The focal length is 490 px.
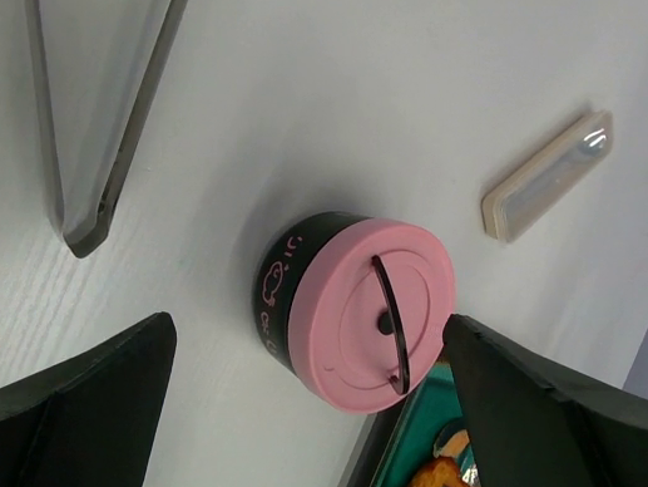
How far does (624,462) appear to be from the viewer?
0.065 metres

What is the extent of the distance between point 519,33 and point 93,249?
15.40 inches

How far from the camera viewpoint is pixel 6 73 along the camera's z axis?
219 millimetres

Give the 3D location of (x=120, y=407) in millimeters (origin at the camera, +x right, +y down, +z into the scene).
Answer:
(-45, 36, 105)

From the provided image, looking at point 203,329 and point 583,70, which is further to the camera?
point 583,70

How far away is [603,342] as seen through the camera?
0.697 meters

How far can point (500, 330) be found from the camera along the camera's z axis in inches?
20.53

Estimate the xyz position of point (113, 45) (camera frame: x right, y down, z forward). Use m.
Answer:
(-0.104, -0.098, 0.243)

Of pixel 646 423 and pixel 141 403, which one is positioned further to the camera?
pixel 141 403

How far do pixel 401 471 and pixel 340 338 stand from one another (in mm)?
241

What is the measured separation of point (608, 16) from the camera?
51.3 centimetres

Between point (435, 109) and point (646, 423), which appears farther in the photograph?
point (435, 109)

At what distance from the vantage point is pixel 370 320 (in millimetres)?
291

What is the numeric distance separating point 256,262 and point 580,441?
26.0 centimetres

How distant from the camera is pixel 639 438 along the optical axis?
0.062 metres

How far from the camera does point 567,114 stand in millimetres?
507

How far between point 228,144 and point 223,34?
60 mm

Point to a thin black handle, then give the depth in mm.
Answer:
(392, 326), 299 mm
